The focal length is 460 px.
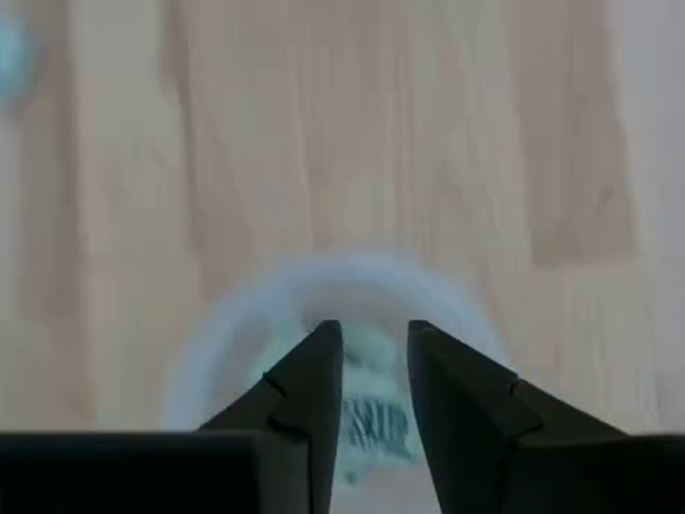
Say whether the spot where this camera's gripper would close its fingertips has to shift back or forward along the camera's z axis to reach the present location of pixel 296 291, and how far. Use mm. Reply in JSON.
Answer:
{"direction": "forward", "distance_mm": 77}

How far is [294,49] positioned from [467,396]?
0.553 feet

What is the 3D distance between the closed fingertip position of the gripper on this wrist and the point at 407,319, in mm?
83

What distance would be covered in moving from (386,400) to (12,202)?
0.170 metres

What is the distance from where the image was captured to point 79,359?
0.582ft

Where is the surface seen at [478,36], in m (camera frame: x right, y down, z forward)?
(0.059, -0.096, 0.201)

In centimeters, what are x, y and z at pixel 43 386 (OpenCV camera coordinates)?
(-11.8, 5.1, 17.5)

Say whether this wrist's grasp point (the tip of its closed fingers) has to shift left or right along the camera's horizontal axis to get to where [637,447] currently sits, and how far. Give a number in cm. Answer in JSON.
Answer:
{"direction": "right", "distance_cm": 1.7}

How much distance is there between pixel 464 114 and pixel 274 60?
3.29 inches

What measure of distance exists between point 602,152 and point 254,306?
0.163 m

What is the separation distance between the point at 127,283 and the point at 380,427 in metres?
0.116

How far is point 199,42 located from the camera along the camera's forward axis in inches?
7.46

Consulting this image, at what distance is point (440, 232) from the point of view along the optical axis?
194mm

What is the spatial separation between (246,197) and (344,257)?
0.155ft

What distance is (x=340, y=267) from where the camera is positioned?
18.9 cm

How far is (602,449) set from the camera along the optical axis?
42 mm

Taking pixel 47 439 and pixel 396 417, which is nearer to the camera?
pixel 47 439

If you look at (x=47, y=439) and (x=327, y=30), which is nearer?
(x=47, y=439)

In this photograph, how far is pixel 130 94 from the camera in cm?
18.6

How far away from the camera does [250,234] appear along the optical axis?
0.186 meters

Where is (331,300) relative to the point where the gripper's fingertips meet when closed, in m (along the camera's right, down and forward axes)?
(-0.011, -0.001, 0.078)

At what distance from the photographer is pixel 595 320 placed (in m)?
0.198

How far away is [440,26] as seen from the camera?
0.654 ft

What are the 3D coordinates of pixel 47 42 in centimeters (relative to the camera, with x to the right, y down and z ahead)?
(-12.2, -8.9, 18.4)
